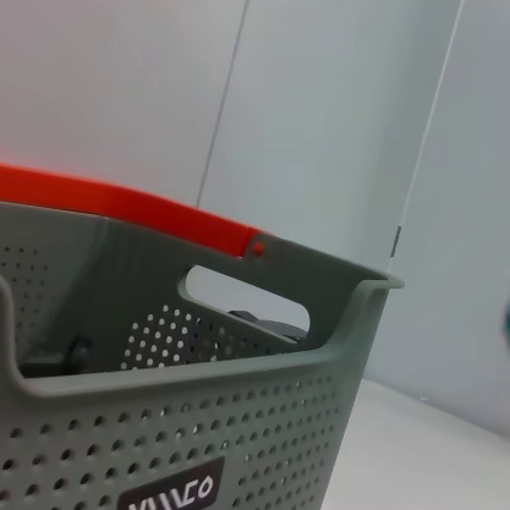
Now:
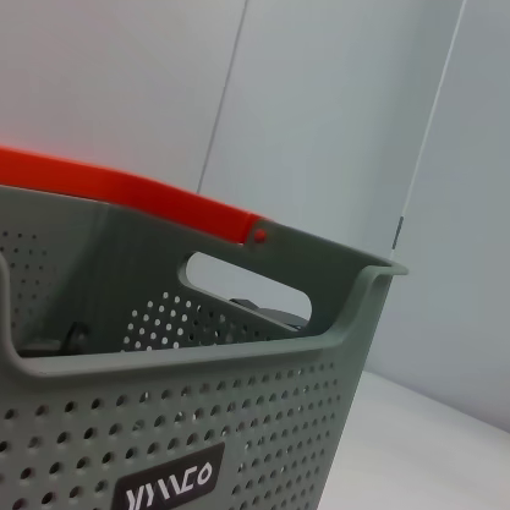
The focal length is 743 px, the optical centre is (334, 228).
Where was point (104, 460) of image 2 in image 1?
[107, 475]
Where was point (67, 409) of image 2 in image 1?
[71, 426]
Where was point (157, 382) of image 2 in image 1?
[157, 398]
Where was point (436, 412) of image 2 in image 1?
[435, 420]
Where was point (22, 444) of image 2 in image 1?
[27, 461]
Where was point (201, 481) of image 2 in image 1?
[202, 494]
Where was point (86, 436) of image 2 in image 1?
[89, 452]
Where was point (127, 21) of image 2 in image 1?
[126, 38]
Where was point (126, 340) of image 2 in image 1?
[127, 353]
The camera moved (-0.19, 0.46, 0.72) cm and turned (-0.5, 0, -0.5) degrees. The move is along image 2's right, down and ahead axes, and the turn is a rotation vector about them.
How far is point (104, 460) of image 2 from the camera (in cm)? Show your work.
In image 1: (107, 475)
Lens distortion: small
Corrected for the turn = (107, 475) rotated by (0.5, 0, 0.5) degrees = (106, 466)
Disparity in y = 466 - 460 = 6 px, too small to triangulate
Estimated depth ≈ 25.4 cm
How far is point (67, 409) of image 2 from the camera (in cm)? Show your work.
In image 1: (71, 426)
Lens distortion: small
Corrected for the turn = (71, 426) rotated by (0.5, 0, 0.5) degrees = (70, 417)
Disparity in y = 417 - 409 = 8 px, too small to triangulate
Estimated depth ≈ 23.6 cm
